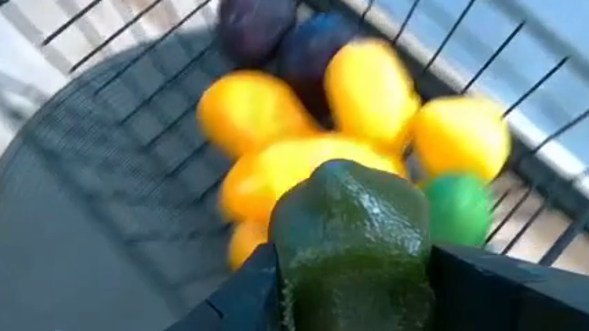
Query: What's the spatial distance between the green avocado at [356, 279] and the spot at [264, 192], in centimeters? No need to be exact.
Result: 14 centimeters
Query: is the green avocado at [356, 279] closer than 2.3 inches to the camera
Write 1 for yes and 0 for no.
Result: 0
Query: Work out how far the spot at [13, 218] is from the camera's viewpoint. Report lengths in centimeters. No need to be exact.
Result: 32 centimeters
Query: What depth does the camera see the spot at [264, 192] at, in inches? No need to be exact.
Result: 9 inches
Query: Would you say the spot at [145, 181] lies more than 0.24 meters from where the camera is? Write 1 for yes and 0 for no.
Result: 1
